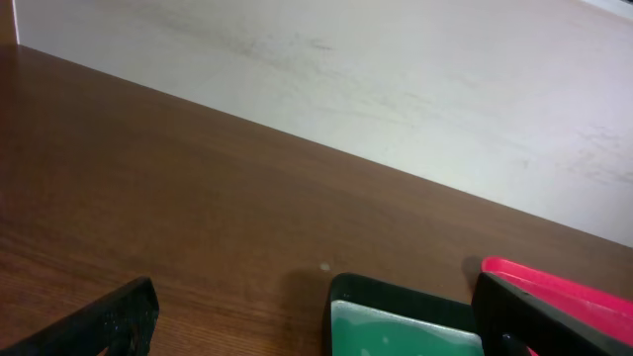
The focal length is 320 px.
To face the dark green tray at pixel (x=399, y=318) head-on, the hand should translate 8 cm right and 18 cm down.
Along the gripper's pointing direction, the dark green tray at pixel (x=399, y=318) lies ahead of the fingertips by 15 cm.
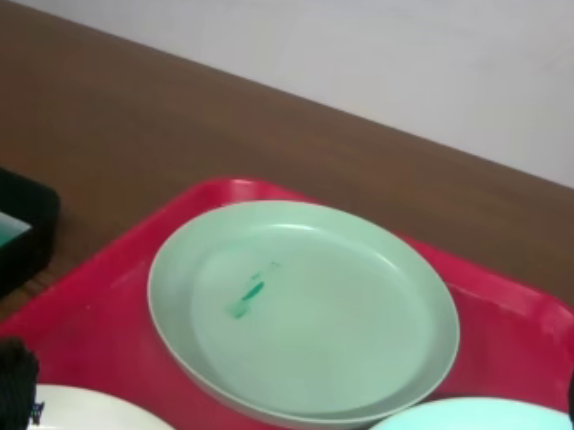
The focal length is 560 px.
Along the gripper's pointing direction, the tray at pixel (x=123, y=268) lies ahead of the fingertips by 22 cm.
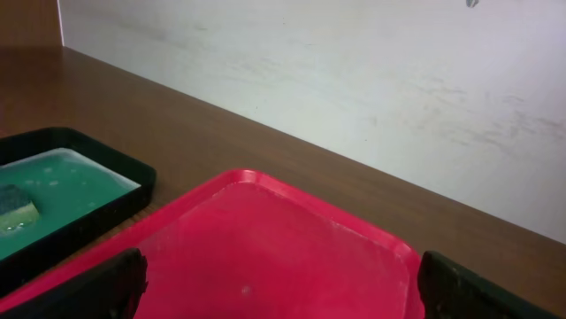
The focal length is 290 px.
Along the gripper's pointing direction, the dark green tray at pixel (x=98, y=146) lies ahead of the fingertips by 29 cm.
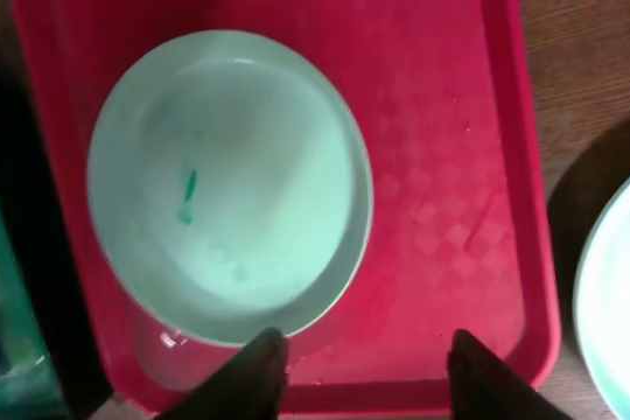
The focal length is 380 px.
Along the gripper's pointing direction, the red tray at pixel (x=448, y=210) lies ahead of the fingertips by 13 cm.
